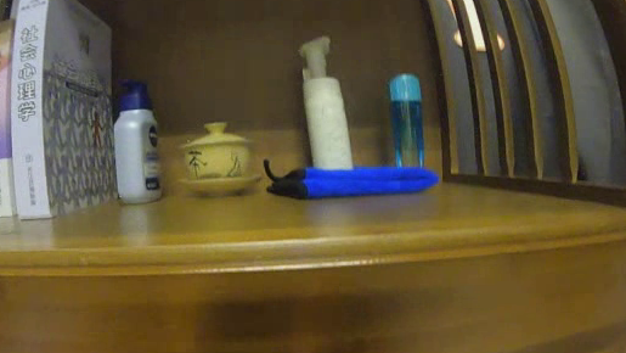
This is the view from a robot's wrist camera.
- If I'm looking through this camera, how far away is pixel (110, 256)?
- 0.149 m
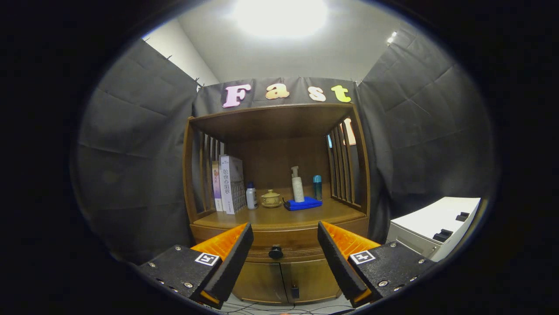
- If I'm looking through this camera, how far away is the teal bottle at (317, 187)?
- 0.610 m
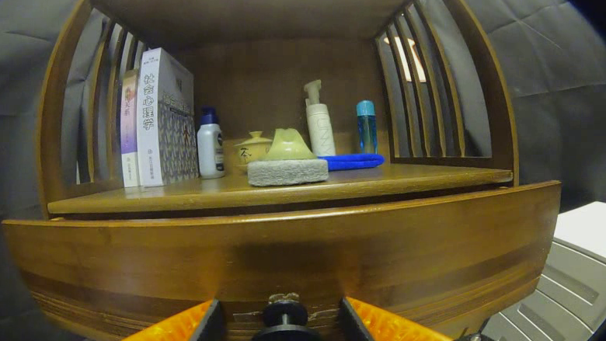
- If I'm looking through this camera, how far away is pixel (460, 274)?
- 0.160 m
